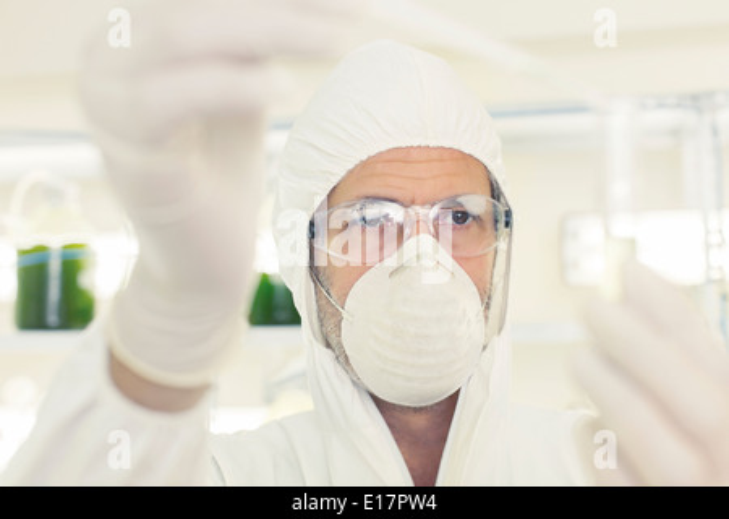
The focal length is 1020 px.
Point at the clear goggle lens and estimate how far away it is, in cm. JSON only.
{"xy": [402, 223], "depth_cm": 80.3}
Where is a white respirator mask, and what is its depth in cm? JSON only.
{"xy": [413, 325], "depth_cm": 77.2}
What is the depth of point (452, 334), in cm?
77.4
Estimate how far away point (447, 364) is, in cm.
77.8
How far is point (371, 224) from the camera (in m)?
0.806
